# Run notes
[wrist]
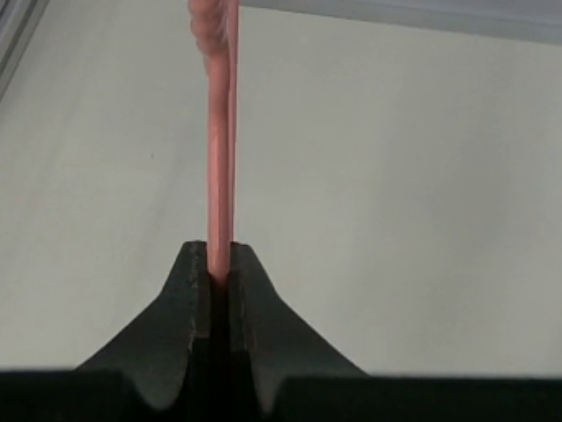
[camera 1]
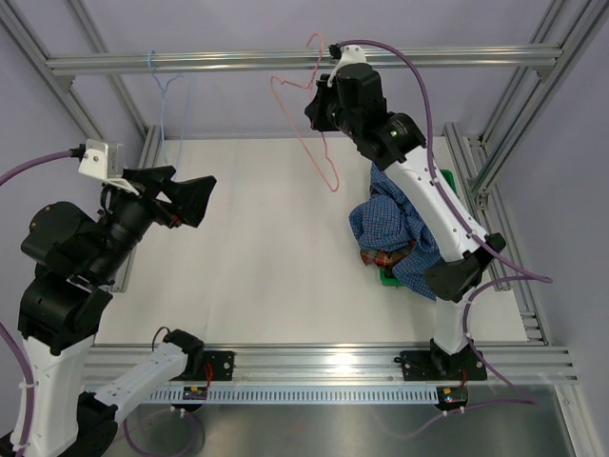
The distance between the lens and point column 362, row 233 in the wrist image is 56.2cm.
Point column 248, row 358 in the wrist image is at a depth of 8.3cm.
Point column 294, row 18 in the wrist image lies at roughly 65.3cm from the camera.
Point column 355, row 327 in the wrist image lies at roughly 53.8cm from the camera.
